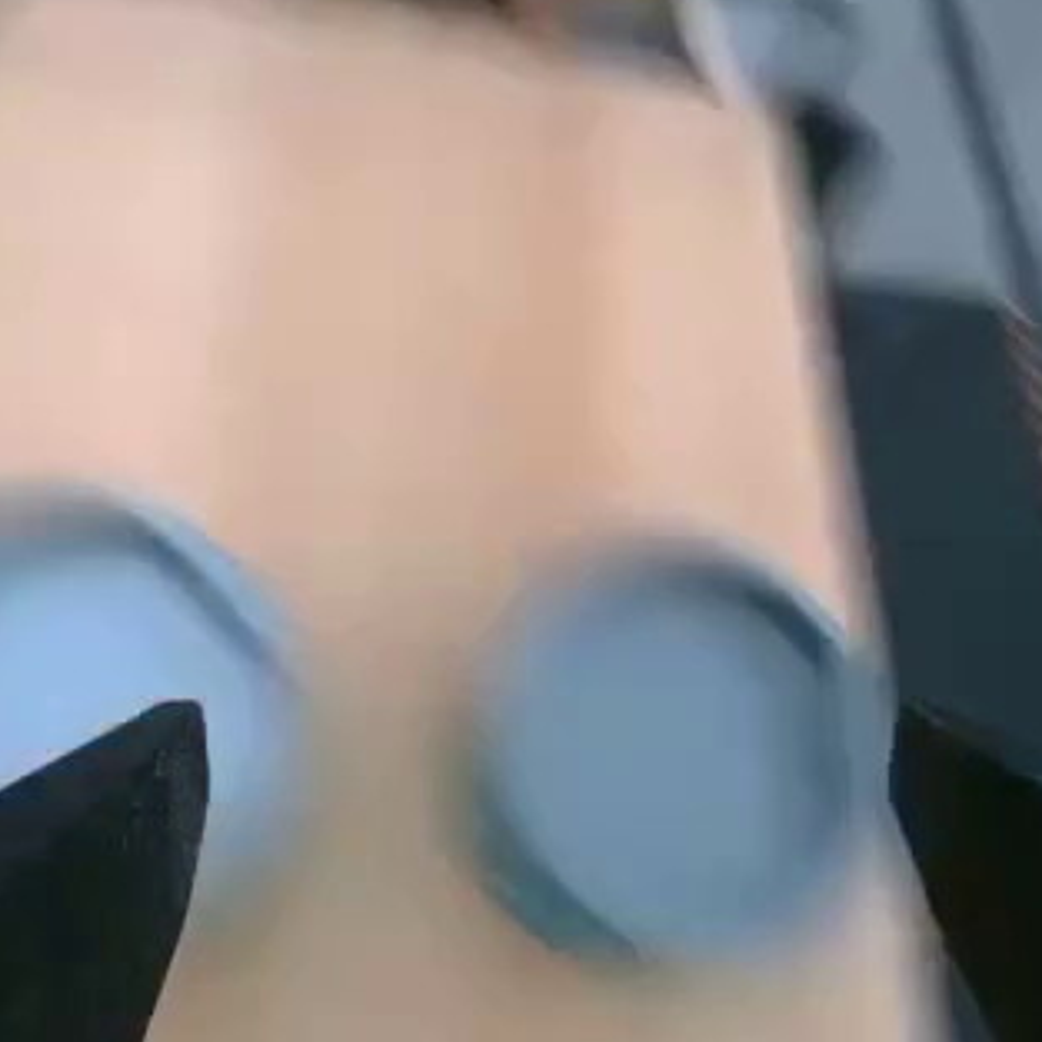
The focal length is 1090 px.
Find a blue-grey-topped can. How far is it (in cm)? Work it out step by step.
Location: (684, 704)
Edge pixels: (616, 957), (728, 552)
Apparent span = sqrt((728 - 616)^2 + (957 - 552)^2) = 420 px
Actual span ≈ 6.8 cm
Distance from the camera = focal length * actual span / apparent span = 1090 * 6.8 / 420 = 17.6 cm
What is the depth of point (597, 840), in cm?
16.0
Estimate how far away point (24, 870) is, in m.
0.070
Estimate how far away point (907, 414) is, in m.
1.564
